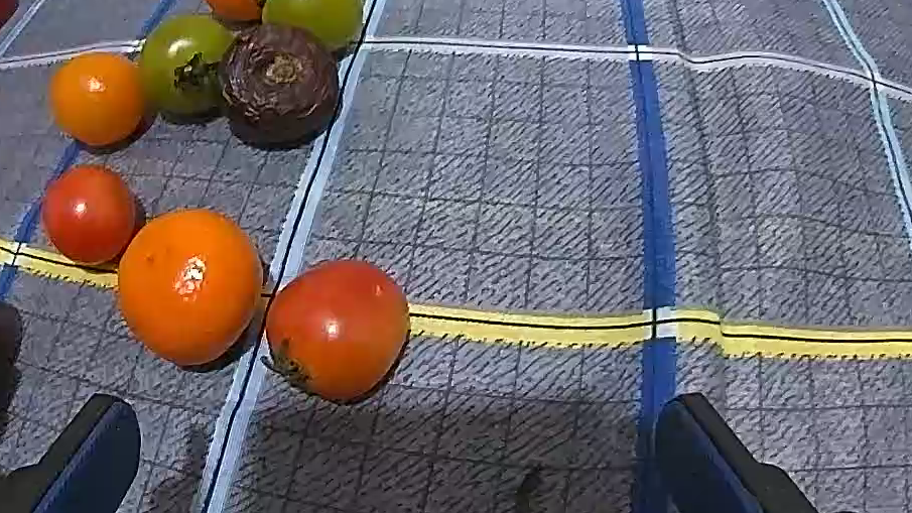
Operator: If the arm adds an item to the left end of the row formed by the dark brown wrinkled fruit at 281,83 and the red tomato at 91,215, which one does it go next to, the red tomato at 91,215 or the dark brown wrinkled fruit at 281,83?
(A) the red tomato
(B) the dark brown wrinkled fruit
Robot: (A) the red tomato
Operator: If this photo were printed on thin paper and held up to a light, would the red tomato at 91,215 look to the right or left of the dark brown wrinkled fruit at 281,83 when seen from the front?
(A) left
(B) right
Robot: (A) left
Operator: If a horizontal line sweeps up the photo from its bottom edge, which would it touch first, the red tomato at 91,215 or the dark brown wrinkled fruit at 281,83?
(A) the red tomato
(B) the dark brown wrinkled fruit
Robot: (A) the red tomato
